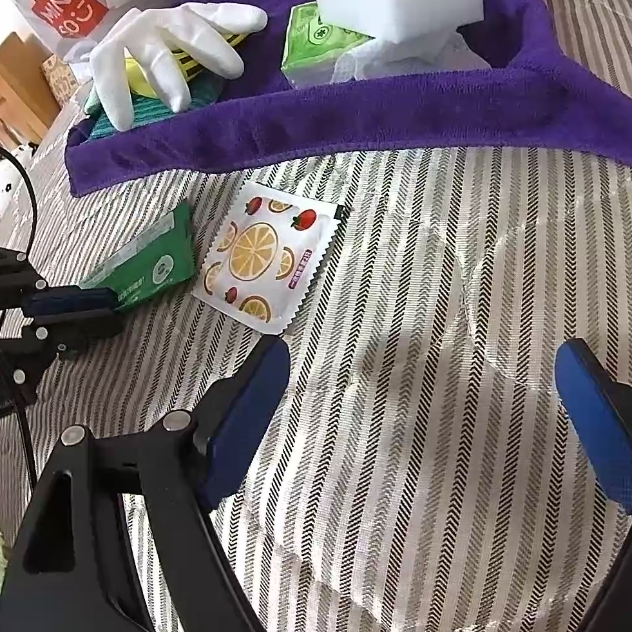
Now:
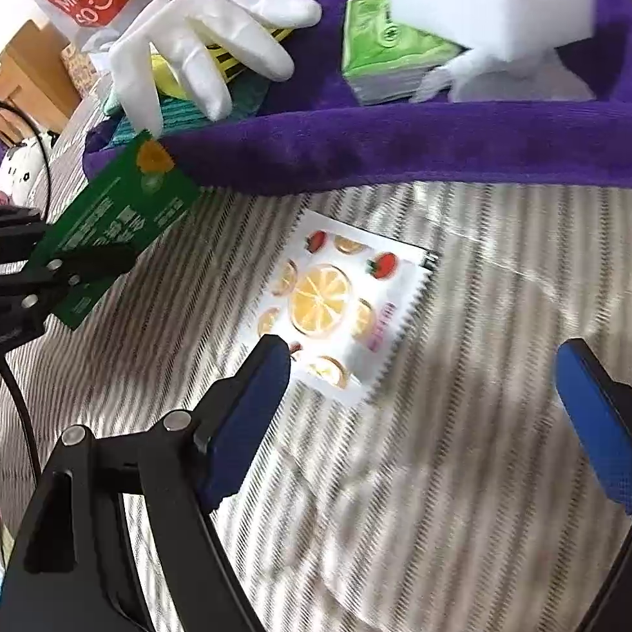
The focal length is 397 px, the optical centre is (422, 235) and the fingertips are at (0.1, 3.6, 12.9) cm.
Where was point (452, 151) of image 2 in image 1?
[362, 122]
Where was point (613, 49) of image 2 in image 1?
[516, 32]
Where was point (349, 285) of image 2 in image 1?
[277, 237]
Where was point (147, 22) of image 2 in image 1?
[122, 30]
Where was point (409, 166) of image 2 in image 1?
[329, 139]
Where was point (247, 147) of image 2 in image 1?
[200, 131]
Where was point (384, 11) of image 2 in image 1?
[317, 15]
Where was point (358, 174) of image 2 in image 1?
[289, 149]
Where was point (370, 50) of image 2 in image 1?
[303, 47]
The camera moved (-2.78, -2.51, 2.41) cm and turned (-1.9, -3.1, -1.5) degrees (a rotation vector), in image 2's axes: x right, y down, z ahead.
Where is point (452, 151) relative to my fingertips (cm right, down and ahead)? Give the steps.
Same point in image 1: (362, 122)
Lens distortion: small
With the camera's turn undone = (362, 122) rotated by (1.9, 3.1, 1.5) degrees = (386, 107)
Shift in x = 386 - 452 = -66 px
Pixels from centre = 386 - 422 = -36 px
Depth = (focal length * move right - pixels from centre * move ahead) / shift = (397 * (-2.78) - (-36) * 2.41) / (-66) = (-1103.66 - (-86.76)) / (-66) = -1016.9 / (-66) = 15.4 cm
Right of the camera = (x - centre x) * depth / focal length = (452 - 422) * 15.4 / 397 = 1.2 cm
Down from the camera = (y - centre y) * depth / focal length = (151 - 235) * 15.4 / 397 = -3.3 cm
From the fingertips = (right, down, depth) - fingertips = (1.2, -3.3, 15.4) - (0.1, 3.6, 12.9) = (1.1, -6.9, 2.5) cm
Is that point where the fingertips would close? no
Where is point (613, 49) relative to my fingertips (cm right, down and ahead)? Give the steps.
Same point in image 1: (516, 32)
Lens distortion: too large to triangulate
Estimated depth ≈ 16.0 cm
Right of the camera ≈ 9.2 cm
Down from the camera ≈ -9.0 cm
From the fingertips = (right, down, depth) - fingertips = (9.2, -9.0, 16.0) - (0.1, 3.6, 12.9) = (9.1, -12.6, 3.1) cm
Is that point where the fingertips would close? no
